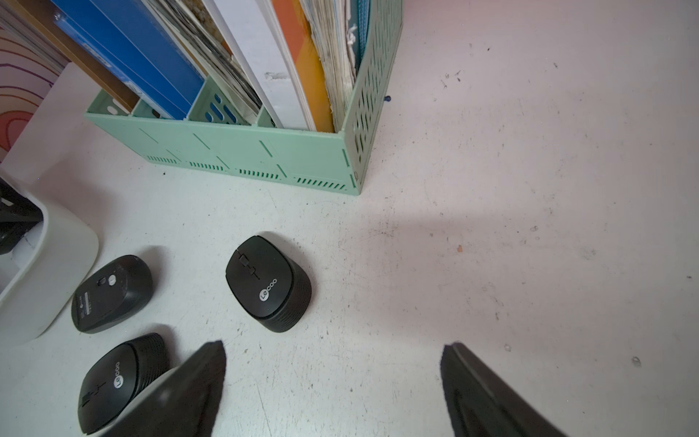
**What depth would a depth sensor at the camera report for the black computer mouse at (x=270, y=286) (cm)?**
22cm

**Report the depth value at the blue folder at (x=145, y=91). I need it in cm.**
25cm

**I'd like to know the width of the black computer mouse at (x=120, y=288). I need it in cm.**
6cm

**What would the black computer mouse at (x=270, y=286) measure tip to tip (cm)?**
9cm

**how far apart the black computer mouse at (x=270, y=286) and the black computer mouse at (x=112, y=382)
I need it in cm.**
17cm

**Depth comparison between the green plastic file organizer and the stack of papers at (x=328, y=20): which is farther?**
the green plastic file organizer

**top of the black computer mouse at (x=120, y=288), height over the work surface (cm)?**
3cm

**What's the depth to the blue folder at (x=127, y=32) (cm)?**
20cm

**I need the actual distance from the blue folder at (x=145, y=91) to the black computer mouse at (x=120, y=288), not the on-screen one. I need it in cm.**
19cm

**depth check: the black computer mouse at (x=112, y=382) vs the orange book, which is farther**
the black computer mouse

